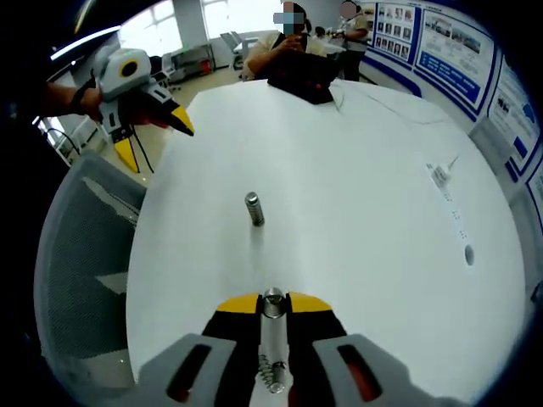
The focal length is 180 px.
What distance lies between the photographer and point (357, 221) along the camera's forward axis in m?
0.23

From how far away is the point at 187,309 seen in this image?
0.18 m

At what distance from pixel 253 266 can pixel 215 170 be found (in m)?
0.18

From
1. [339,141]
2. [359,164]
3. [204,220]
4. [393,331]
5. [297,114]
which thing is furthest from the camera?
[297,114]

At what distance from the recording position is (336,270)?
196mm

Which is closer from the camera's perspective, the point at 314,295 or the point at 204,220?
the point at 314,295

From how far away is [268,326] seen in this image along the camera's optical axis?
6.58 inches

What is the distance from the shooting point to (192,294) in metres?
0.19

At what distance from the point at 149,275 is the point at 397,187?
41.5 cm

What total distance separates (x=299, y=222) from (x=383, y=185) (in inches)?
6.28

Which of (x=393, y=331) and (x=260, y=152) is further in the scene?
(x=260, y=152)

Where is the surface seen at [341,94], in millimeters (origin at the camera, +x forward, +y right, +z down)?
(436, 204, -354)

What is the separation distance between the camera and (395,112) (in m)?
0.40

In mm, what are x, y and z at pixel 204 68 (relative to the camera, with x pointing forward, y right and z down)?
(2852, -1600, -3216)

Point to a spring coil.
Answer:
(271, 370)

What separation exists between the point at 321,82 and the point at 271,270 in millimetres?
448

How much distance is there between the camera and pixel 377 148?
30.2 cm

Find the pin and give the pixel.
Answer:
[271, 298]

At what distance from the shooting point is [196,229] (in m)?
0.23
